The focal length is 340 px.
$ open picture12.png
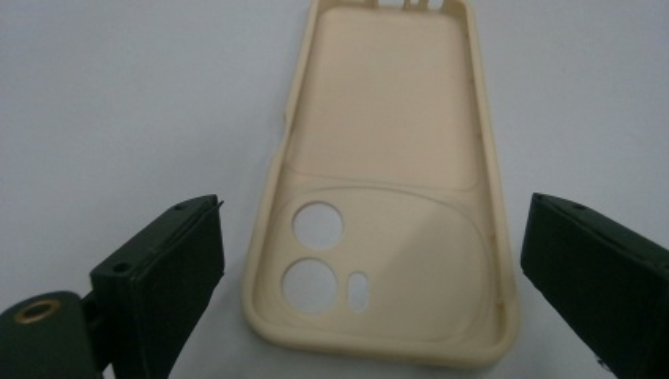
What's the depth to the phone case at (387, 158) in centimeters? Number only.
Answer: 13.4
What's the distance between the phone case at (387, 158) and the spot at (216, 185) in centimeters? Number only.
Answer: 6.6
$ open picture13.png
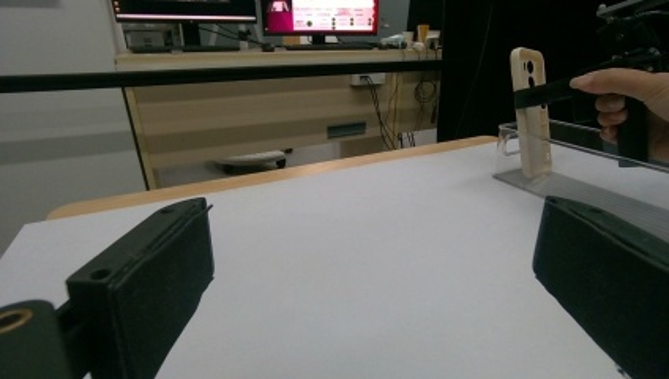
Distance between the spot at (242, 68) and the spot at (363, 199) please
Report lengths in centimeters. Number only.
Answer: 83.1
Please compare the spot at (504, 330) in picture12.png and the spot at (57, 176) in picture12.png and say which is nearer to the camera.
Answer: spot at (504, 330) in picture12.png
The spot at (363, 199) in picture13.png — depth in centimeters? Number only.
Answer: 41.8
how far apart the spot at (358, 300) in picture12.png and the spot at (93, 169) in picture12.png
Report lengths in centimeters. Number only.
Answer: 11.1
